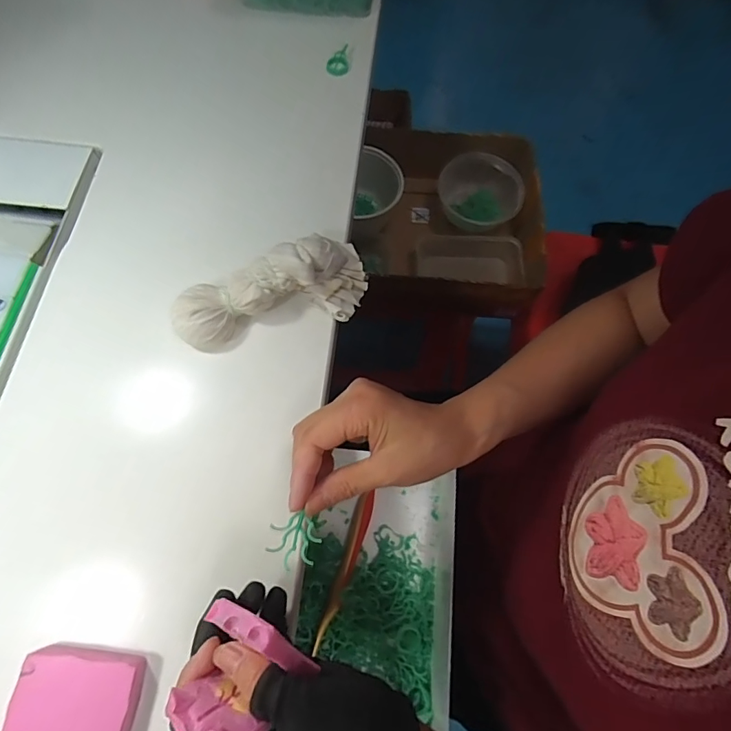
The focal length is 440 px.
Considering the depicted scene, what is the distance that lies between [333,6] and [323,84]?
77mm

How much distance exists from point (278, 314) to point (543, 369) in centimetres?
21.9

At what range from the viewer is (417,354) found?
0.984 m

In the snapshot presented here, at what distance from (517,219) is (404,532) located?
505 millimetres

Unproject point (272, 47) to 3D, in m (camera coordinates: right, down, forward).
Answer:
(-0.114, -0.388, 0.534)

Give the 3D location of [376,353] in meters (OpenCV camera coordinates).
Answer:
(0.025, -0.027, 0.981)

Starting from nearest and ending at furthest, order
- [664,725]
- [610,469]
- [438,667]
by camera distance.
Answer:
[664,725], [610,469], [438,667]

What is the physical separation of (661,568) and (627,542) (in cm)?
2.0

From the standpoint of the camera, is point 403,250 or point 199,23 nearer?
point 199,23

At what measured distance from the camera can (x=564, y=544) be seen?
267 millimetres

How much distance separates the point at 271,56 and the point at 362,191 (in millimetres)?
245

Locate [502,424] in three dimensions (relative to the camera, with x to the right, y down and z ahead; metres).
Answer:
(0.091, 0.039, 0.290)

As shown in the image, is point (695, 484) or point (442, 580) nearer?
point (695, 484)

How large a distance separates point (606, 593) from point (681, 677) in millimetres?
46

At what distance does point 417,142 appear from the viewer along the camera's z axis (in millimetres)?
714

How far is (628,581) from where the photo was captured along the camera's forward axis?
0.721 feet

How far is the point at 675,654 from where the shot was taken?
0.190m

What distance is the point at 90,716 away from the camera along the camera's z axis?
0.872 feet

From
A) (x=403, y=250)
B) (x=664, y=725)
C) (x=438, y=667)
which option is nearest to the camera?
(x=664, y=725)

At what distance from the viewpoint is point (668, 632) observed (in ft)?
0.642

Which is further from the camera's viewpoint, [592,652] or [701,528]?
[592,652]

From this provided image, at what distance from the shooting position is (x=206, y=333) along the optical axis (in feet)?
1.148

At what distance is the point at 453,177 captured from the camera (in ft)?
2.368
